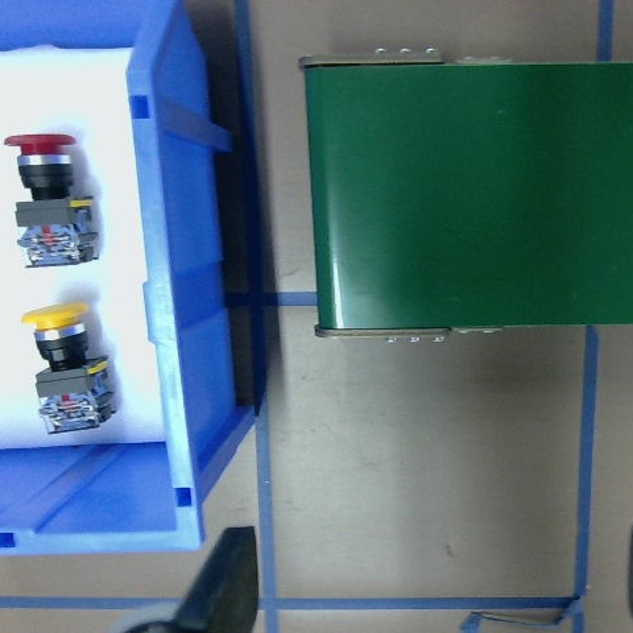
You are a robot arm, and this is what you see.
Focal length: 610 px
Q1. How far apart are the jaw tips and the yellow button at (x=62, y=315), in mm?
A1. 316

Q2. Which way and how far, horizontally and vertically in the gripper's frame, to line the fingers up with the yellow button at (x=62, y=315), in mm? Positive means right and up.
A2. (-223, 35)

